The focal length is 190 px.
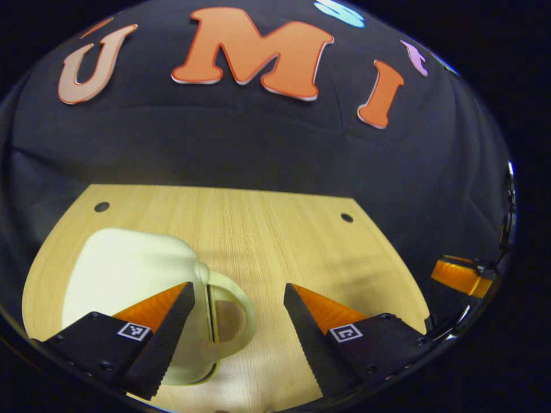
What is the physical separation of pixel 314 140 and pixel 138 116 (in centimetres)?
55.6

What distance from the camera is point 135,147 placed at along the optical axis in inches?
16.08

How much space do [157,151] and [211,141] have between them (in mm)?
170

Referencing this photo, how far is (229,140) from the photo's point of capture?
1.636ft

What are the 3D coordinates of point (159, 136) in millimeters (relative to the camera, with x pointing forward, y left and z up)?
(411, 318, 232)

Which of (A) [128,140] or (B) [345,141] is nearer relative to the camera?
(A) [128,140]

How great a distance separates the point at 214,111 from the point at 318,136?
345mm

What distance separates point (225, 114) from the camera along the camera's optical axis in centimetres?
43.1

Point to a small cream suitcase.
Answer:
(127,269)

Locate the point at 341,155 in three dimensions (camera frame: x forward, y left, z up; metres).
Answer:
(0.655, -0.262, 0.218)

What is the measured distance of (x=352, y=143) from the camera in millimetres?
628

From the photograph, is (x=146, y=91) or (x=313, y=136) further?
(x=313, y=136)

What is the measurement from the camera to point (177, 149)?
1.524ft

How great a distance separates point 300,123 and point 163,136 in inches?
16.18

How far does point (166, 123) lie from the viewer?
39.0 centimetres

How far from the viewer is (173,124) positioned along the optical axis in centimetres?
40.1

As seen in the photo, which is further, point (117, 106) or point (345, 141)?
point (345, 141)

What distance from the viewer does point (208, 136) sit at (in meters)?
0.470

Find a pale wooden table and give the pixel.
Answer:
[276,241]
